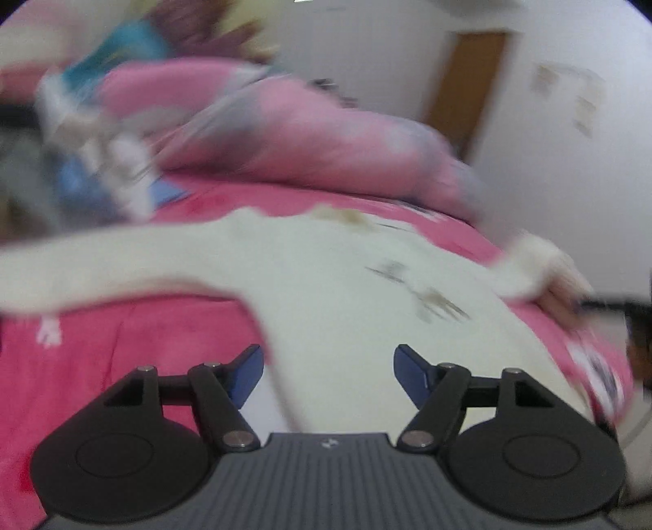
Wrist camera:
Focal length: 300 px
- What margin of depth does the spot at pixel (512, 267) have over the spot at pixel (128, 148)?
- Approx. 0.20 metres.
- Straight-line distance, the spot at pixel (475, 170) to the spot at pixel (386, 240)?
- Approx. 1.78 metres.
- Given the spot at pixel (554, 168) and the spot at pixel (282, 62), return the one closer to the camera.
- The spot at pixel (554, 168).
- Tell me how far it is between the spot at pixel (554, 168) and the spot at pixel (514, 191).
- Approx. 0.34 metres.
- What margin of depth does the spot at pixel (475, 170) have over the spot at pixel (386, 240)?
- Approx. 1.32 metres.
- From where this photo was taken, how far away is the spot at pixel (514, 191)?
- Approx. 1.63 metres.
